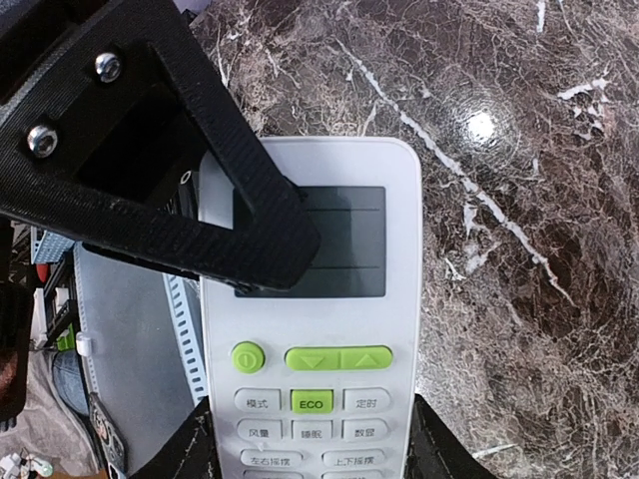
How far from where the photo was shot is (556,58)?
0.549ft

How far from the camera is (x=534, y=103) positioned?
17.8 cm

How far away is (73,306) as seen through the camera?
0.591m

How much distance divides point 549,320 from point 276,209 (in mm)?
185

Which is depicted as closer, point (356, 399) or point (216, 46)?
point (356, 399)

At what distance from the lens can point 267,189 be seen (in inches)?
2.87

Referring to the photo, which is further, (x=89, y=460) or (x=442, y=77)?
(x=89, y=460)

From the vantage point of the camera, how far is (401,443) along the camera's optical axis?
73 mm

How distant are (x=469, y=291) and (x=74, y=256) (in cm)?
75.0

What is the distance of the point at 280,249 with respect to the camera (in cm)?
7.3

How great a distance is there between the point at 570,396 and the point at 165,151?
0.811 feet

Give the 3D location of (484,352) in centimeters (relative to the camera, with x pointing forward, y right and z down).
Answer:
(18.8, 10.9, 7.0)

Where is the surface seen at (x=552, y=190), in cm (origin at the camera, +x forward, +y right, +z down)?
(17.1, 14.8, -3.1)

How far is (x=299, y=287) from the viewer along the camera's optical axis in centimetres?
7.8

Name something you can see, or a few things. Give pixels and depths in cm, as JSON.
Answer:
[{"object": "white remote control", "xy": [311, 330], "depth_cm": 7.8}]

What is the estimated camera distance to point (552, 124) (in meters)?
0.171

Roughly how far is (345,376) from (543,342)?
6.37 inches

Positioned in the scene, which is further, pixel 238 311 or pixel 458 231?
pixel 458 231
